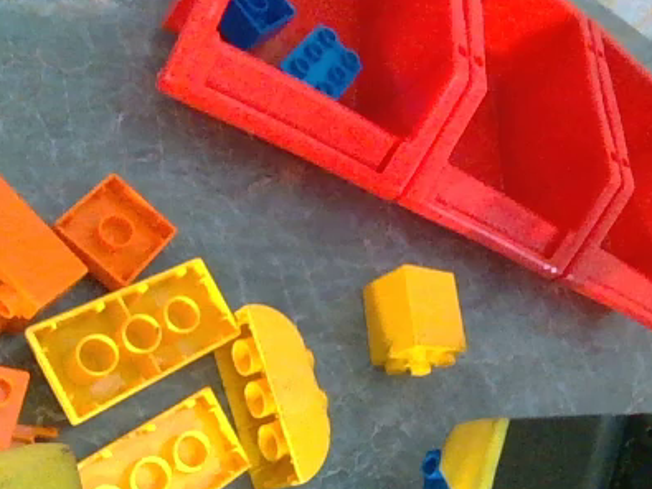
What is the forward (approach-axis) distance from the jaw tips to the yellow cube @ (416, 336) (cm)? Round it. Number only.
16
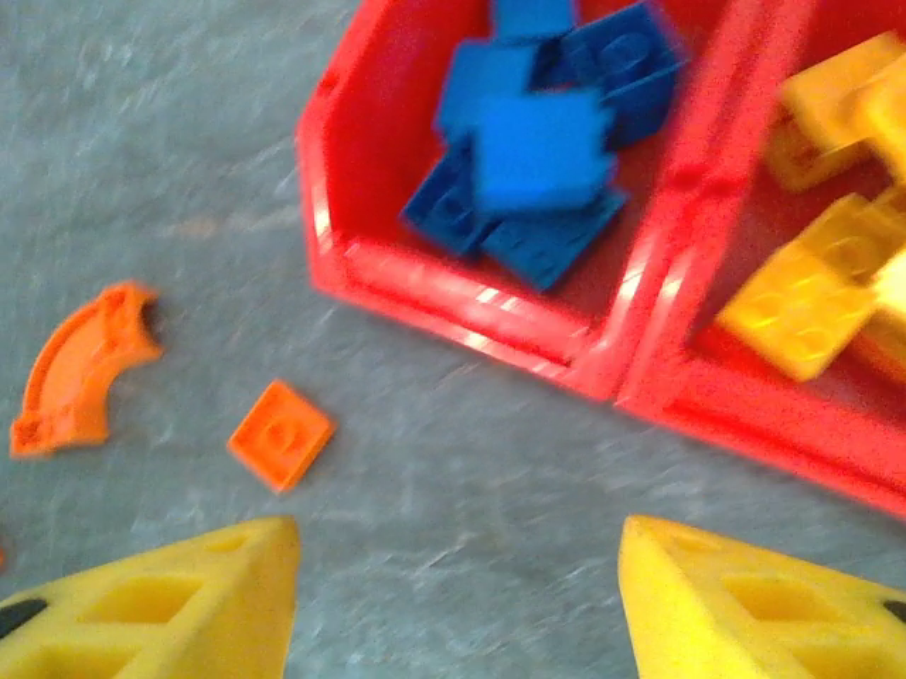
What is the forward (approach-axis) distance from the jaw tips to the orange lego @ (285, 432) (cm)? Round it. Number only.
12
